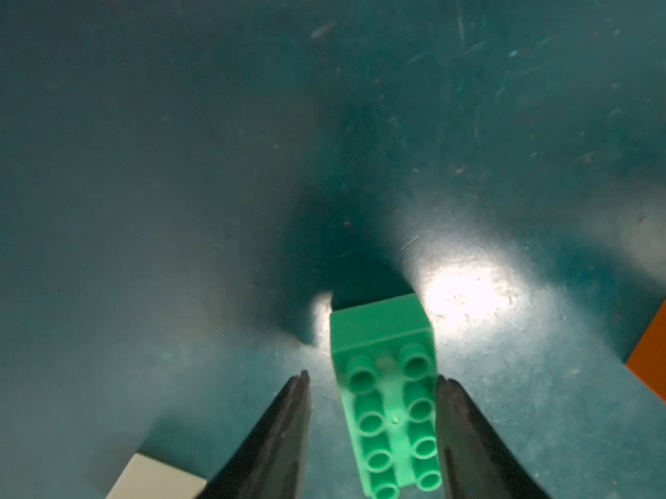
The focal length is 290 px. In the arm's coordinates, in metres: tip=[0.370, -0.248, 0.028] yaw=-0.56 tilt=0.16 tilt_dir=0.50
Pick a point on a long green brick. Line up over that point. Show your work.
Long green brick: at (387, 412)
Where the gripper would land: (375, 397)
Gap right in the picture ≈ 0.003 m
Gap up in the picture ≈ 0.002 m
Picture right, in the arm's axes = (cos(yaw), sin(yaw)) = (cos(-0.56), sin(-0.56)) = (0.847, -0.531)
Picture up, in the arm's axes = (-sin(yaw), cos(yaw)) = (0.531, 0.847)
Move = gap right × picture right + gap up × picture up = 0.003 × (0.847, -0.531) + 0.002 × (0.531, 0.847) = (0.004, 0.000) m
Goal = tip + move = (0.370, -0.248) + (0.004, 0.000) = (0.374, -0.248) m
Length of the move = √(0.004² + 0.000²) = 0.004 m
Lined up to begin with (within 0.02 m)? 0.004 < 0.02, so yes
